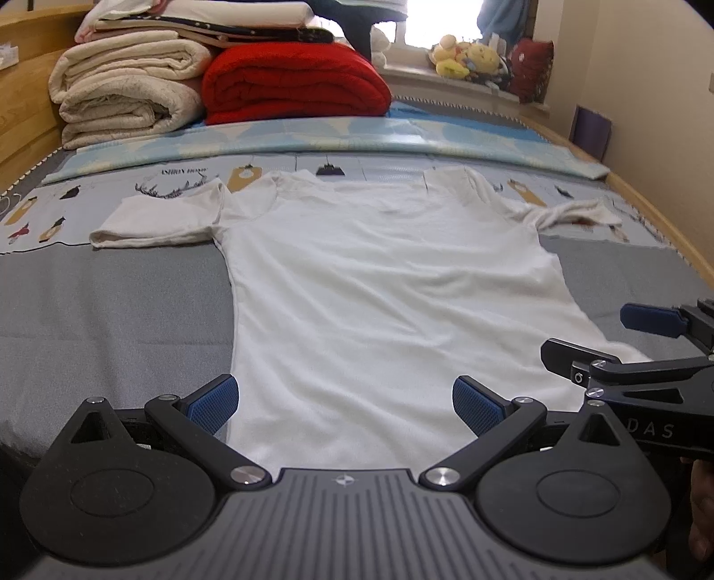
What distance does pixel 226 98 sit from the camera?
2.684ft

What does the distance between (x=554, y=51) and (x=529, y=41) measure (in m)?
0.176

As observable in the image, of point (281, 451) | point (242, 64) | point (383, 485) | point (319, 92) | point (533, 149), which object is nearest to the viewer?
point (383, 485)

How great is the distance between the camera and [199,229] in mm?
424

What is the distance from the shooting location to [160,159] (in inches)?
26.05

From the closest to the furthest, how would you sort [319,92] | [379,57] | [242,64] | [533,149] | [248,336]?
[248,336]
[242,64]
[319,92]
[533,149]
[379,57]

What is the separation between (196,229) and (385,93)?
789 mm

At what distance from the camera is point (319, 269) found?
394 millimetres

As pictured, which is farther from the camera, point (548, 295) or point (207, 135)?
point (207, 135)

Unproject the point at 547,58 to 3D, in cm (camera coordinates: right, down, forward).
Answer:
(99.7, -119.8, 109.9)

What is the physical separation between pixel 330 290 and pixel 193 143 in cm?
67.0

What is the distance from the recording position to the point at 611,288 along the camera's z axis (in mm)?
433

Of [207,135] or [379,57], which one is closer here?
[207,135]

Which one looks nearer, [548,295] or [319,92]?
[548,295]

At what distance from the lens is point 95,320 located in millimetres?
314

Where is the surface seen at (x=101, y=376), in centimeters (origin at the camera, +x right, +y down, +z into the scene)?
(-25.2, 8.1, 26.3)

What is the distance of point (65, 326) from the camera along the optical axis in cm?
30.0

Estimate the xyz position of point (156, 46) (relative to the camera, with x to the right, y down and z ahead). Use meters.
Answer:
(-0.594, -0.779, 0.671)

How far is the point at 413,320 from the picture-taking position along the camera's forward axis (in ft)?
1.146

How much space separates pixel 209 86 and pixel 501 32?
1.789m

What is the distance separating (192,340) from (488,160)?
851 mm

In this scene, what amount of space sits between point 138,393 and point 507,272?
0.459 m

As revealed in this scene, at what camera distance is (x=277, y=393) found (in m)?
0.272
